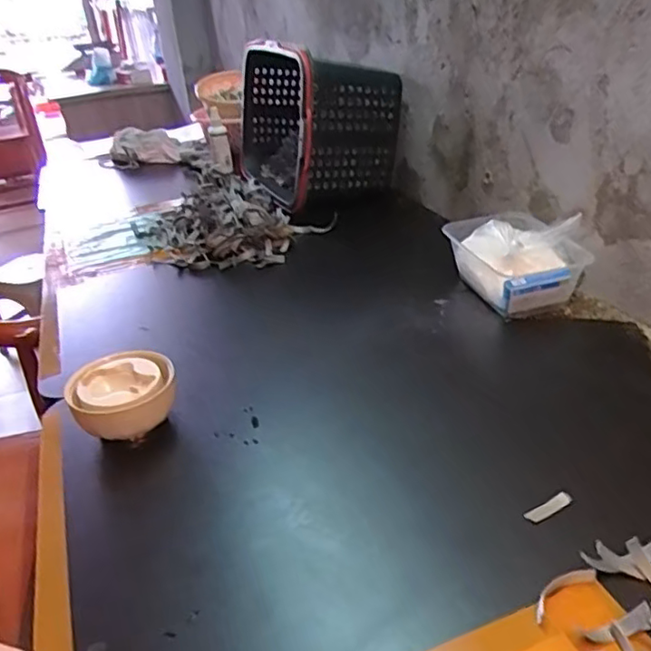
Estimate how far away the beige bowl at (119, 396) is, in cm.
54.2
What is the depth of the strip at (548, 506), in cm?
43.0
